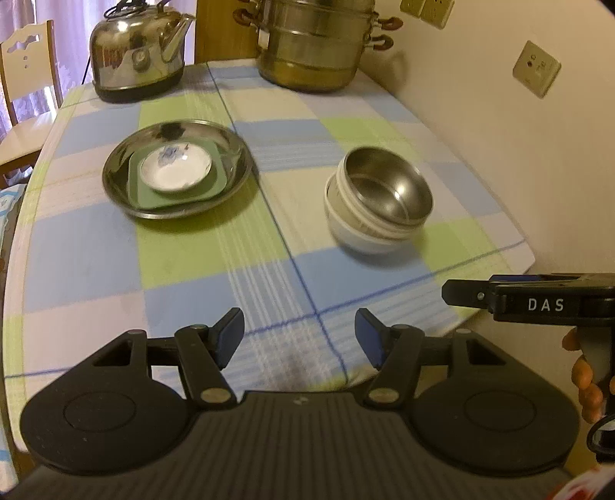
(1) From the camera's point of view, how much farther is the point at (504, 153) than the point at (171, 222)?
Solution: 0.123 metres
(2) From the camera's point of view, how much farther is the point at (206, 213) than the point at (111, 260)?
Solution: 0.068 metres
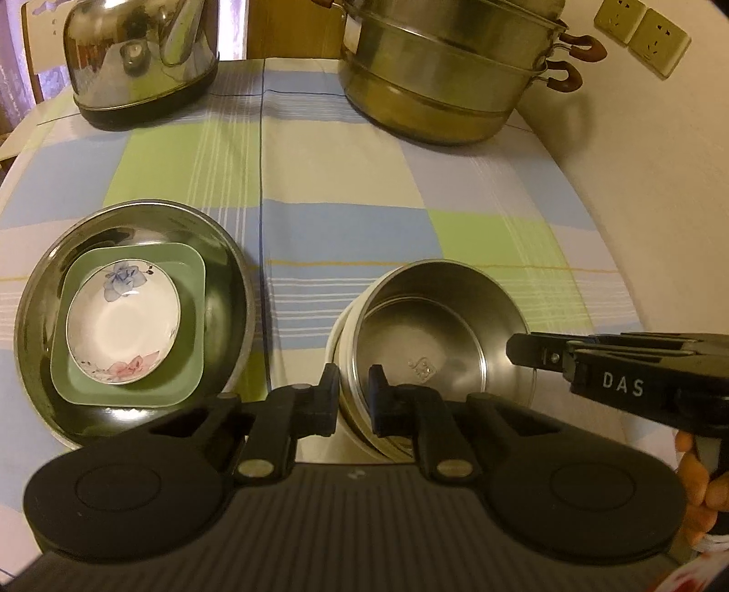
(3) From the camera's point of view, how much farther is the point at (123, 306) than the point at (476, 424)?
Solution: 0.142 metres
(4) From the camera's point of view, how much farther is the point at (596, 196) than the point at (162, 140)?
Solution: 0.079 metres
